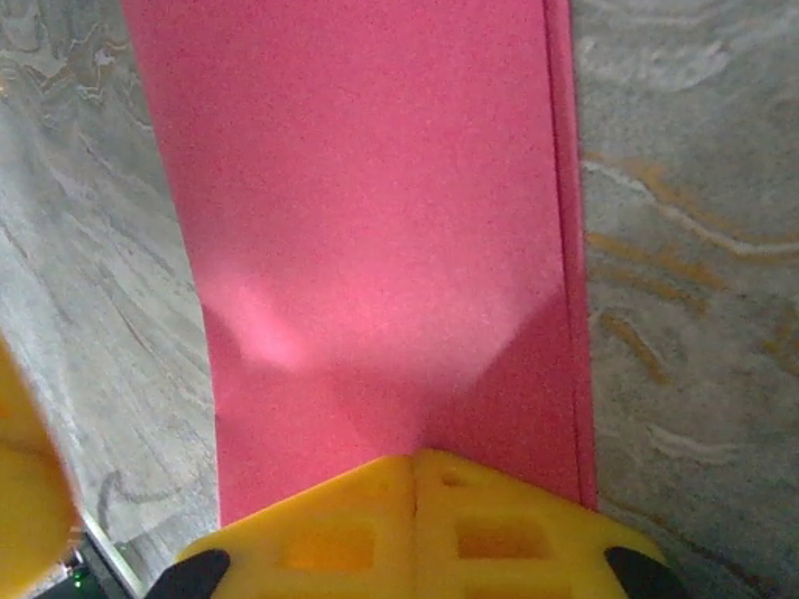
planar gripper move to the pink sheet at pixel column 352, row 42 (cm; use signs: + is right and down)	[-1, -6]
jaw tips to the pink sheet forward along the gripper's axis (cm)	1
